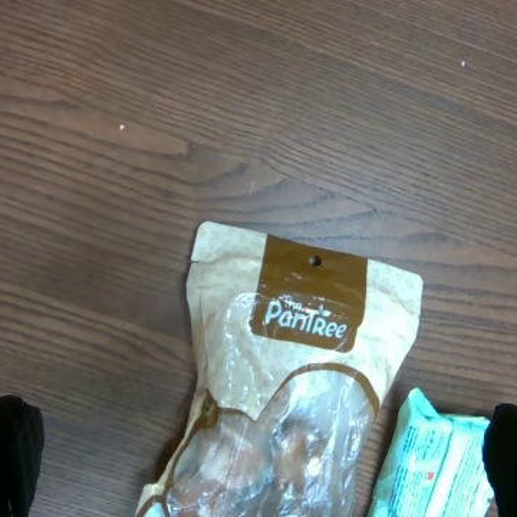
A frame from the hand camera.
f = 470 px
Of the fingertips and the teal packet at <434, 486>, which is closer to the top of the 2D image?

the fingertips

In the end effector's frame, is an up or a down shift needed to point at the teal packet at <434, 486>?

down

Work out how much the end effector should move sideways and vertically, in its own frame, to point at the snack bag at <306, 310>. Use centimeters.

3.0 cm right, then 8.1 cm down

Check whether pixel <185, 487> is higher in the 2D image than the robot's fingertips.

no

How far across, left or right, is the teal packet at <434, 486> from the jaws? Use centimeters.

11.0 cm right

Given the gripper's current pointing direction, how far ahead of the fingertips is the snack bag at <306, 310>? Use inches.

approximately 6.7 in

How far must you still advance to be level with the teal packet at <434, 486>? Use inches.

approximately 5.0 in

